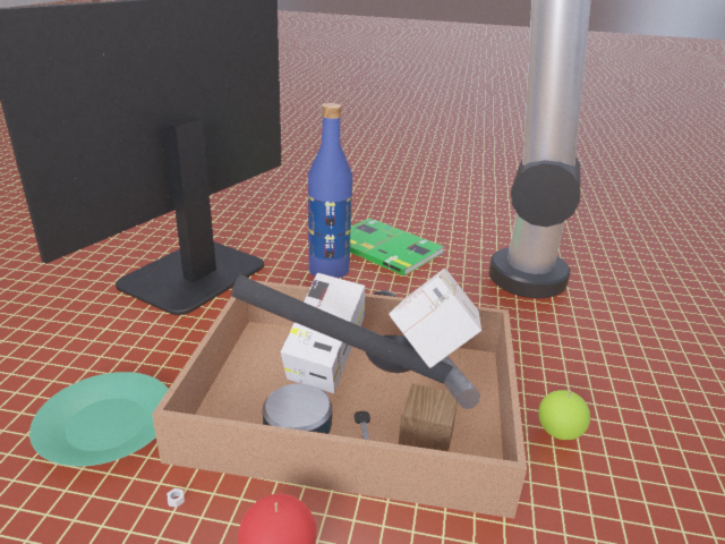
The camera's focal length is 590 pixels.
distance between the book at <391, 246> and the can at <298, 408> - 0.512 m
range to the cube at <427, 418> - 0.668 m
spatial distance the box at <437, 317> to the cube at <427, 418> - 0.118 m
